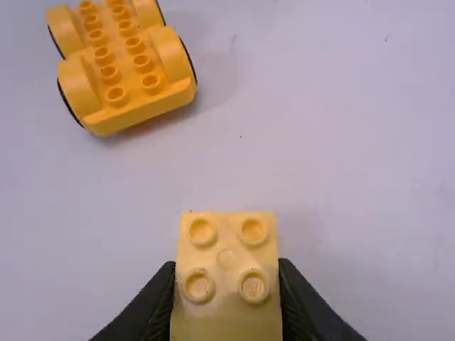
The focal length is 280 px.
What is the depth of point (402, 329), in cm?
9.1
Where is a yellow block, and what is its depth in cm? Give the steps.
Pixel: (121, 82)
Opposite edges: (64, 96), (185, 49)
Size in pixels = sqrt((185 - 64)^2 + (96 - 49)^2) = 130 px
Actual size: about 5.5 cm
Distance from the camera = focal length * actual size / size in pixels = 280 * 5.5 / 130 = 11.8 cm
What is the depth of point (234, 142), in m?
0.133
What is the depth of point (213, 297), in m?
0.081
